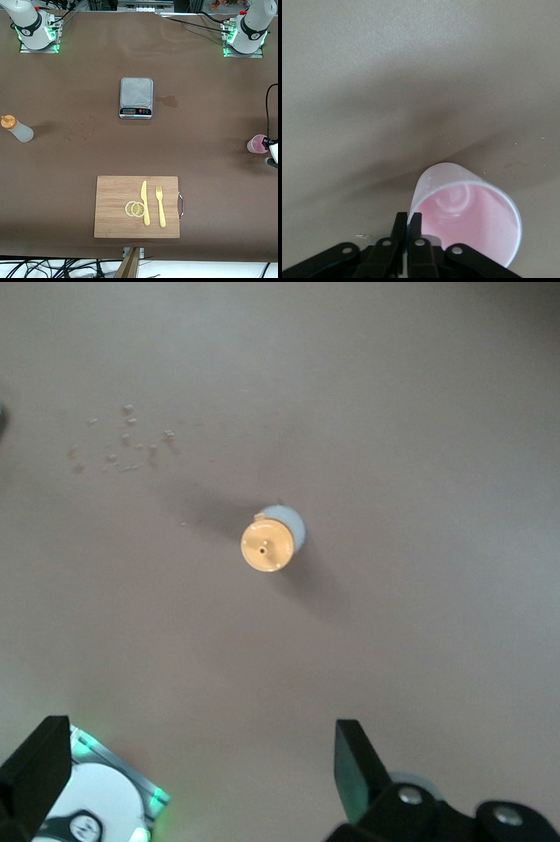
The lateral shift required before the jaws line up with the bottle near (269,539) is 0.046 metres to the right.
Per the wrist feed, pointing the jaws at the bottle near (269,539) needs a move up.
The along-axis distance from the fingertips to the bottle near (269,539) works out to 0.293 metres.
